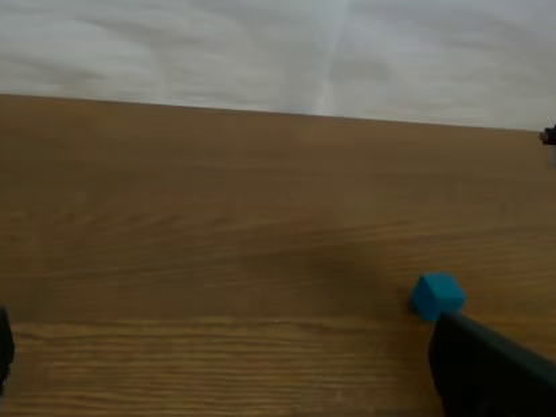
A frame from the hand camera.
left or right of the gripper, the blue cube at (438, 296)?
right

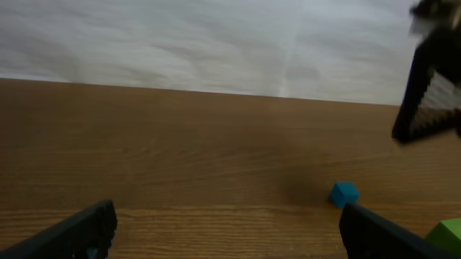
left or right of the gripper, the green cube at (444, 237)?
right

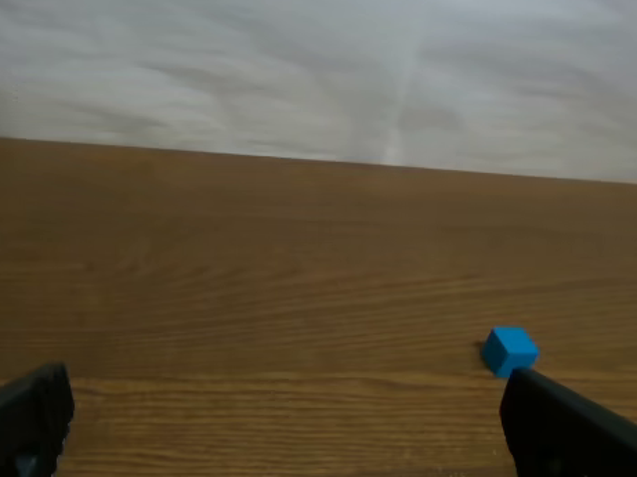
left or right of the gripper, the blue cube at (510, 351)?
right

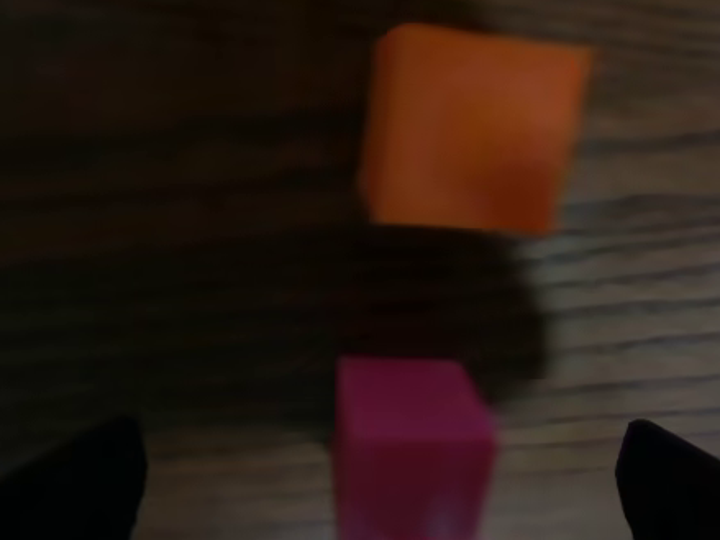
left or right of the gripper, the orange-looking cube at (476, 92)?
right

